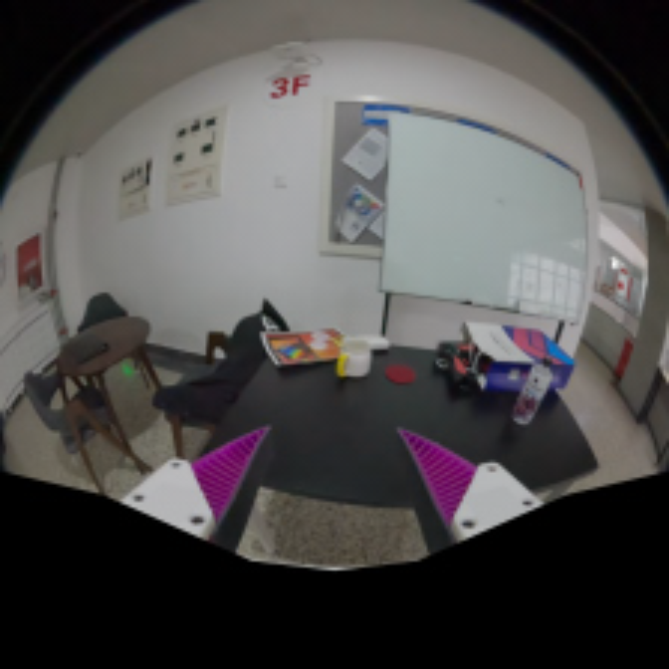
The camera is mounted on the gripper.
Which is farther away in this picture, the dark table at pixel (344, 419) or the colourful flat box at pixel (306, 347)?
colourful flat box
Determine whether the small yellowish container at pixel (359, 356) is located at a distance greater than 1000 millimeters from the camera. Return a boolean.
false
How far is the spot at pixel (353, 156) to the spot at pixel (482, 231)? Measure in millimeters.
834
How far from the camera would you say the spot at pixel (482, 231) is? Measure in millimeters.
965
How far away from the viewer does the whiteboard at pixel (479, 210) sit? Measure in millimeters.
938
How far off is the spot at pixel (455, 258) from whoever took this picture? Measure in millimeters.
1025
